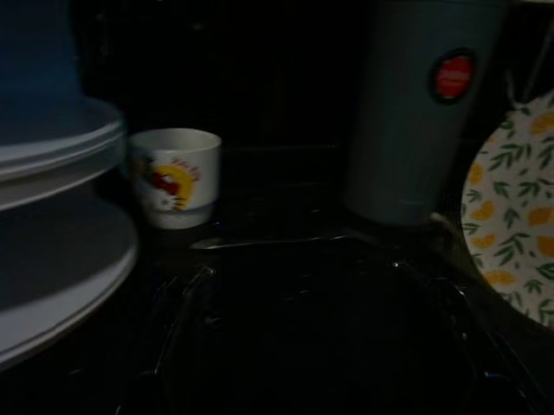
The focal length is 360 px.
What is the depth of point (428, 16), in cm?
29.8
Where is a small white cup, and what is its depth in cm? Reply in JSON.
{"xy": [174, 160], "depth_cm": 30.2}
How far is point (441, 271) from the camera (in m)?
0.324
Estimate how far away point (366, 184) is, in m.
0.384
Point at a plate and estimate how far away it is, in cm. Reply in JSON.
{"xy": [506, 211], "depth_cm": 29.9}
